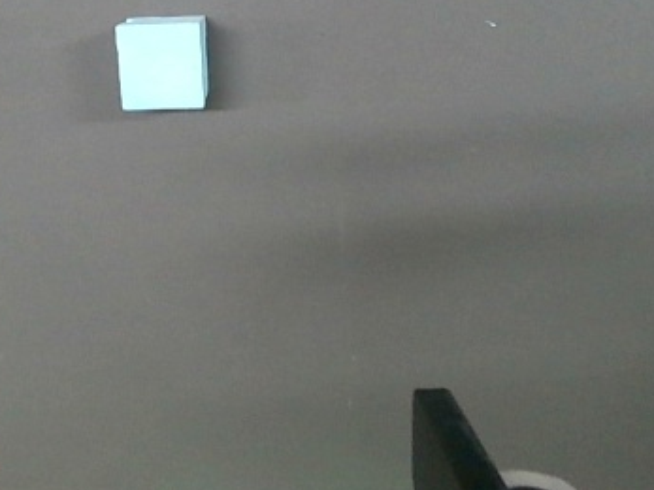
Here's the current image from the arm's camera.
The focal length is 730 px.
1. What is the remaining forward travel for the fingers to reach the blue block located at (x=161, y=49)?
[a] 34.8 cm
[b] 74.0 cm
a
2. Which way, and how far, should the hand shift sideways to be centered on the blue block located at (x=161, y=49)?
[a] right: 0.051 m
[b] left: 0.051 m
b
